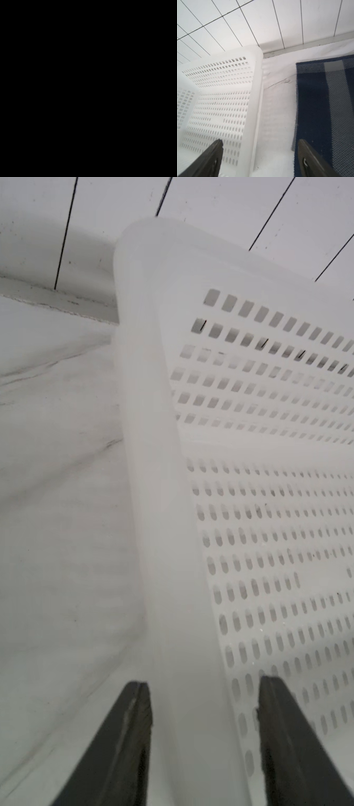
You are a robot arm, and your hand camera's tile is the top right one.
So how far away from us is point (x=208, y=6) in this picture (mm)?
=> 252 millimetres
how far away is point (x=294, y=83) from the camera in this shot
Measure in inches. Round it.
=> 10 inches
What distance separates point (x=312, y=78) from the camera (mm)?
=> 213 millimetres
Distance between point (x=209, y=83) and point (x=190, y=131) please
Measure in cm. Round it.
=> 15 centimetres
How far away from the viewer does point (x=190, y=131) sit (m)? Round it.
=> 0.31 metres
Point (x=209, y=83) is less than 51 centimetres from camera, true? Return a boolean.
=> True
